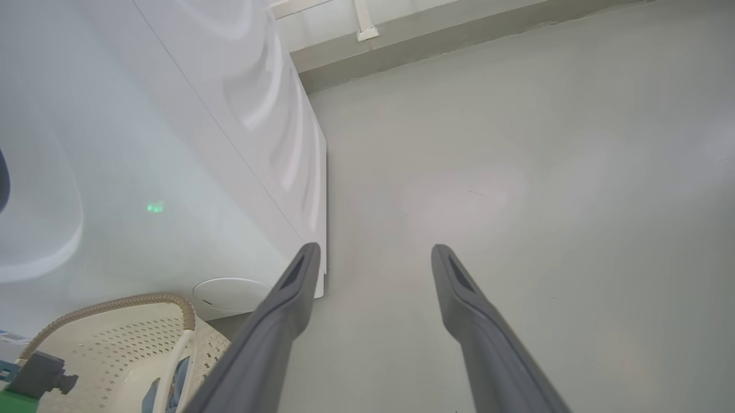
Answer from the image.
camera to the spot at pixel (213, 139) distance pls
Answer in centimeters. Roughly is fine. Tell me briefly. 24 cm or so.
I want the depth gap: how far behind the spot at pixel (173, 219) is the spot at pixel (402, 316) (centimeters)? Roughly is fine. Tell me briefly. By about 14 cm.
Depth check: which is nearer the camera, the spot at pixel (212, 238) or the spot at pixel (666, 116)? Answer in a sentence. I'd say the spot at pixel (212, 238).
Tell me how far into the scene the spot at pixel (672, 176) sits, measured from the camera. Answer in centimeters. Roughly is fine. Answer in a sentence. It's about 44 cm away.
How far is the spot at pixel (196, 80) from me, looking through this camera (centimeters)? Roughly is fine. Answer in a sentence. It's 24 cm away.
